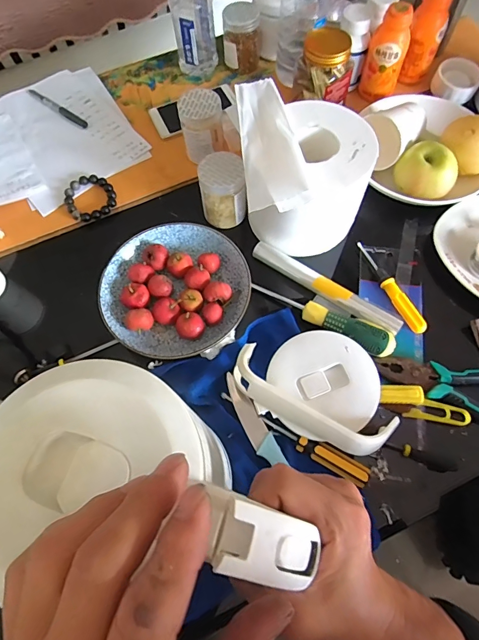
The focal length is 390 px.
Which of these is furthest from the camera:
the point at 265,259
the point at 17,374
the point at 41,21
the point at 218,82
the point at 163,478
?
the point at 41,21

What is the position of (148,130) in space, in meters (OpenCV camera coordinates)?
(-0.138, -0.289, 0.591)

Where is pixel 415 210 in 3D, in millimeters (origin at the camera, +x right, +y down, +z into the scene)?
(236, -147, 527)

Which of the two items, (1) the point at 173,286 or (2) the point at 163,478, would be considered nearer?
(2) the point at 163,478

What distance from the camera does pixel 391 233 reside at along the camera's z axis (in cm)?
55.4

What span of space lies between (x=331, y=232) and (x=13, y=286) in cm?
43.1

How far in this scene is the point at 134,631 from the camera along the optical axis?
0.132 m

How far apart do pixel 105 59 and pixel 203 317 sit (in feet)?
3.288

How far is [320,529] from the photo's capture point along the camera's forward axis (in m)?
0.221

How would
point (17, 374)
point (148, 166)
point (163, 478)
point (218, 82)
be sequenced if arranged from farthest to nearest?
1. point (218, 82)
2. point (148, 166)
3. point (17, 374)
4. point (163, 478)

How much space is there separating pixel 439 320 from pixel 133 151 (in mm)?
488

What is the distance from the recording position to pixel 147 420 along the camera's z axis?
0.219 meters

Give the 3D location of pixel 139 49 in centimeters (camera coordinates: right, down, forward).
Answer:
(-27.8, -75.6, 107.6)

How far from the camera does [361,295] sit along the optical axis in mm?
496

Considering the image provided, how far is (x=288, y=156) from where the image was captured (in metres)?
0.407

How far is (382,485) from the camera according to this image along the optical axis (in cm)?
40.7

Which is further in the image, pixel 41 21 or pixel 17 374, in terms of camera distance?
pixel 41 21

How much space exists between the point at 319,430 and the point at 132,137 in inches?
19.40

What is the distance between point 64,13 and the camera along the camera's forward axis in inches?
36.61

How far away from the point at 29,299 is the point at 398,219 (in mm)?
529

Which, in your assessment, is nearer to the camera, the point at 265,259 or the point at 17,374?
the point at 17,374

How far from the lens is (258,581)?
187 mm

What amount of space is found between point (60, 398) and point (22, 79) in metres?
1.151
